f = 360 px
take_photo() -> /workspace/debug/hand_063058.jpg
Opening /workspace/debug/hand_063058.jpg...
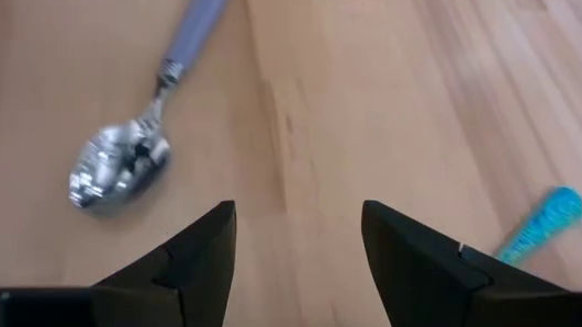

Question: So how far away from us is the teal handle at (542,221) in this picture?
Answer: Looks like 7.6 in.

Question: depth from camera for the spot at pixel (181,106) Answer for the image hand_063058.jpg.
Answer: 6.8 in from the camera.

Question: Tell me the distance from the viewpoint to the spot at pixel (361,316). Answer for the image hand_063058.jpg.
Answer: Approximately 6.1 in.

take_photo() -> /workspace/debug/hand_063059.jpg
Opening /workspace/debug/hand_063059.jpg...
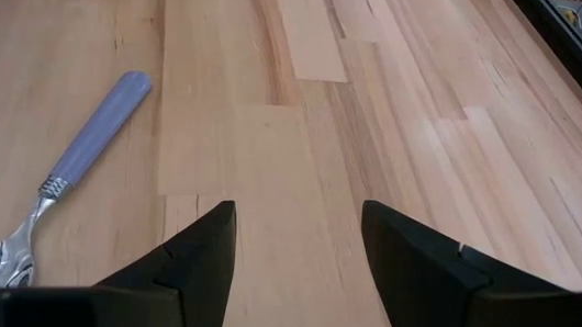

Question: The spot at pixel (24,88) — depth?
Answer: 7.6 in from the camera.

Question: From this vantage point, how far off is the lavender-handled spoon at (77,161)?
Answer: Looks like 6.9 in.

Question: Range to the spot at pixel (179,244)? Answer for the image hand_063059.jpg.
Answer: 2.8 in from the camera.

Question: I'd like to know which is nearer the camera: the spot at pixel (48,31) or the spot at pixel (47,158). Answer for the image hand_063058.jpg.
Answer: It's the spot at pixel (47,158).

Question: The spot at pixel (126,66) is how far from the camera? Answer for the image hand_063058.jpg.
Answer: 6.9 in from the camera.

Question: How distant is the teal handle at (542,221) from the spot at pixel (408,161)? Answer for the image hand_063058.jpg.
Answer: My estimate is 3.0 in.

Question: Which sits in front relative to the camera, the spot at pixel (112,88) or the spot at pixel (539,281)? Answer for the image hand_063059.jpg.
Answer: The spot at pixel (539,281).

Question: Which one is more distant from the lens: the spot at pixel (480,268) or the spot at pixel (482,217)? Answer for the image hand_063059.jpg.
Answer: Looks like the spot at pixel (482,217).

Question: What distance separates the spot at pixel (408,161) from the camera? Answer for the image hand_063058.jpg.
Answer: Depth: 7.5 in.

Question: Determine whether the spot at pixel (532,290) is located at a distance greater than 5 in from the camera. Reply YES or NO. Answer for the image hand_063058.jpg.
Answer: NO.

